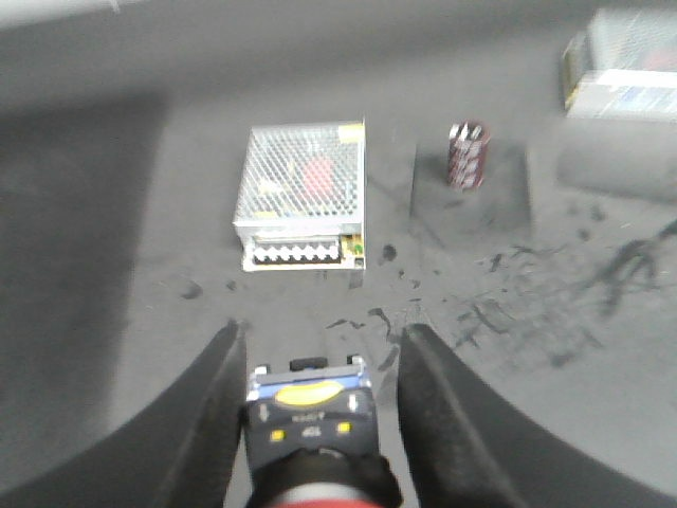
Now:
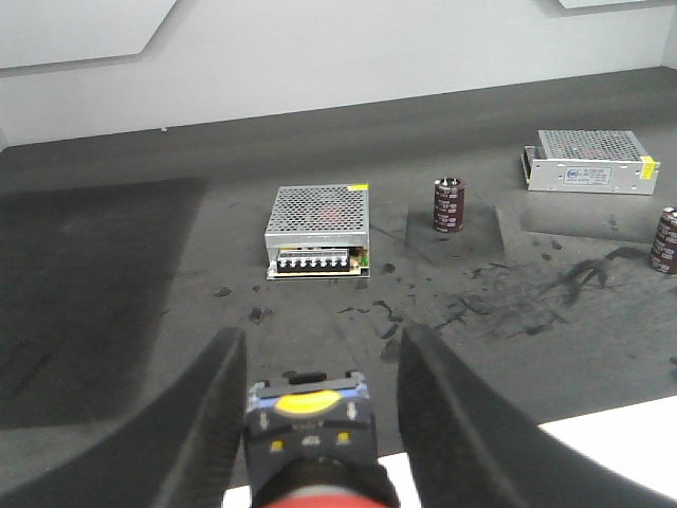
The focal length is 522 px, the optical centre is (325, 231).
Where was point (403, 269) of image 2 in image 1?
[406, 255]
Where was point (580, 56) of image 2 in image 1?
out of view
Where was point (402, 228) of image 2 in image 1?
[407, 182]
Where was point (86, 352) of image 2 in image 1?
[41, 387]
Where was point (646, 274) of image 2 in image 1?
out of view
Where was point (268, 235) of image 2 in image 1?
[241, 224]
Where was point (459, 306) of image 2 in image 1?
[472, 318]
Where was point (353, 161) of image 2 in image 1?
[349, 59]
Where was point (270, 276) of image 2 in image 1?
[247, 268]
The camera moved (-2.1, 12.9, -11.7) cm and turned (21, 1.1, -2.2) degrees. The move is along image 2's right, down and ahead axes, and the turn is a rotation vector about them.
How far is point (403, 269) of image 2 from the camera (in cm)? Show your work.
Match in image 1: (406, 255)
Lens distortion: small
With the camera's turn undone = (406, 255) rotated by (-21, -1.1, 2.2) degrees = (398, 462)
Parallax in y = 462 - 269 = 193 px
Pixels from centre = 462 - 231 = 231 px
Depth = (focal length × move down - pixels from centre × move ahead) / parallax = (522 × 12.9 - 231 × (-11.7)) / 193 = (6733.8 - (-2702.7)) / 193 = 9436.5 / 193 = 48.9 cm
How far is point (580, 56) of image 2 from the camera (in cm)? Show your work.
Match in image 1: out of view, so can't triangulate
Depth ≈ 100.0 cm
